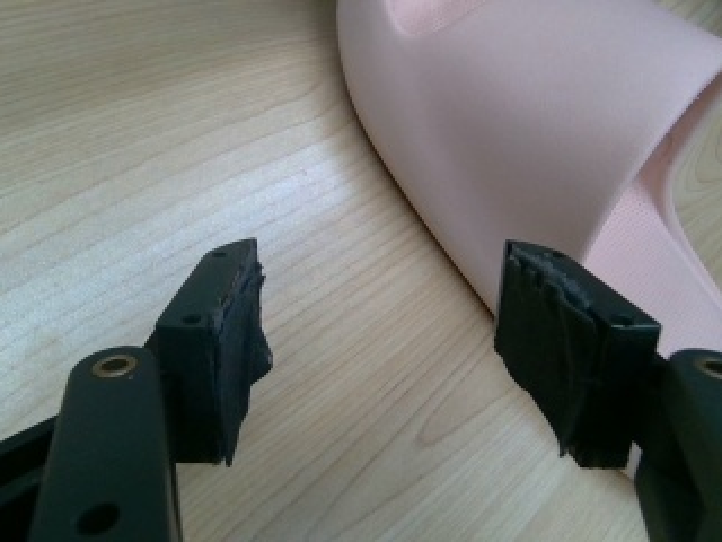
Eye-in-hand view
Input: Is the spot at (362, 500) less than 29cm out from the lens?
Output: yes
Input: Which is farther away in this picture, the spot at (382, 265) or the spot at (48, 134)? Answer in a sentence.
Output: The spot at (382, 265) lies farther out.
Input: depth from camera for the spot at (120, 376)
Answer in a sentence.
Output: The camera is 6.6cm from the spot at (120, 376).
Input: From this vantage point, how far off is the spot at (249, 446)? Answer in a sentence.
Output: I'd say 13.9cm.
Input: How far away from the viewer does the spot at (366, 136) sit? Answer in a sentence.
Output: The spot at (366, 136) sits about 19.2cm away.
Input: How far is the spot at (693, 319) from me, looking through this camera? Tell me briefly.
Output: Maybe 19.5cm.
